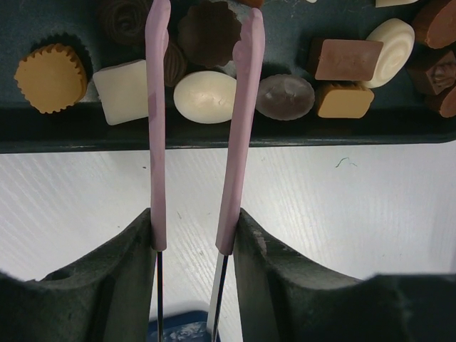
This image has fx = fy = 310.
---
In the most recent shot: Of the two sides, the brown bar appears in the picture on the right.
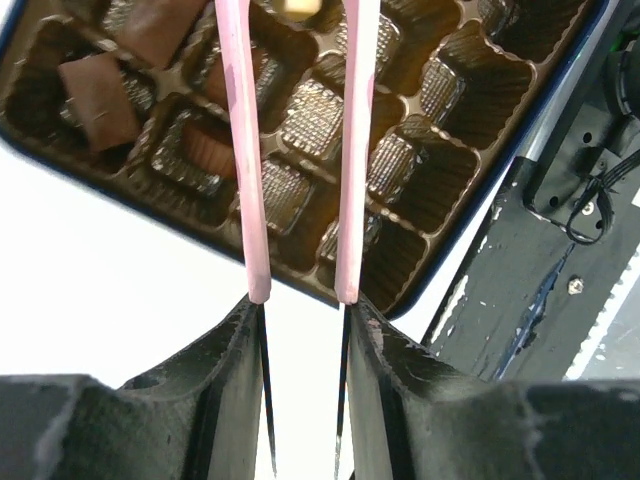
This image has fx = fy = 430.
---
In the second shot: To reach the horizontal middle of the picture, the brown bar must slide right.
